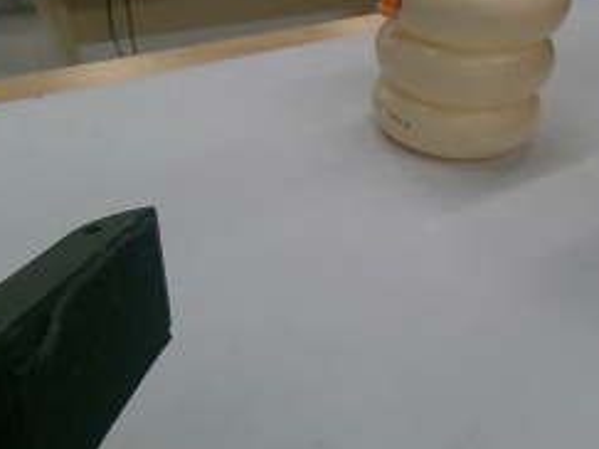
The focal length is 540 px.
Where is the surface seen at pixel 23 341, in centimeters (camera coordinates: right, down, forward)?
(-3.0, 1.3, 6.3)

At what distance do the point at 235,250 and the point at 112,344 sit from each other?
6.33 inches

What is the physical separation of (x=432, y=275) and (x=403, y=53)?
0.408 feet

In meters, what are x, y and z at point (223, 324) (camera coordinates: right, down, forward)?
(-0.028, 0.037, 0.207)

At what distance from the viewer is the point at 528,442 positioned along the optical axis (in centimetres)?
16.2

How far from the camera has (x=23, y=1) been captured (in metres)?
2.998

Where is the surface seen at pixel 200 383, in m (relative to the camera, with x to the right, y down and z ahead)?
(-0.032, 0.053, 0.186)

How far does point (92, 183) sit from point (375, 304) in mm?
163

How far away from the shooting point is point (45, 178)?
29.0cm

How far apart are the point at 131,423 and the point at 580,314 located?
0.169m

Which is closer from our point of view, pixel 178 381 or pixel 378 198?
pixel 178 381

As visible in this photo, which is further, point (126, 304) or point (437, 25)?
point (437, 25)

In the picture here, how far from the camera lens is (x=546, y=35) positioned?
0.259 m

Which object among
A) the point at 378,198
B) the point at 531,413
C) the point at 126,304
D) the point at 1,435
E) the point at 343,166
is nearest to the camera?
the point at 1,435

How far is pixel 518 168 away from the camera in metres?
0.289

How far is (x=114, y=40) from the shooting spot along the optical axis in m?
1.483

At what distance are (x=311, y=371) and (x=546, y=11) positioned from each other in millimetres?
204

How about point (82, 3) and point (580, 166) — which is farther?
point (82, 3)

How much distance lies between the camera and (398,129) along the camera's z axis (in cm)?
29.9

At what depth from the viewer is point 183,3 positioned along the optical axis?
1.509 metres

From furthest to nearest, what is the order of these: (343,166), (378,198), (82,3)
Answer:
(82,3) > (343,166) > (378,198)

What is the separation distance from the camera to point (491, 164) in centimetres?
29.4

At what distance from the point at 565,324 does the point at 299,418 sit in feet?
0.360
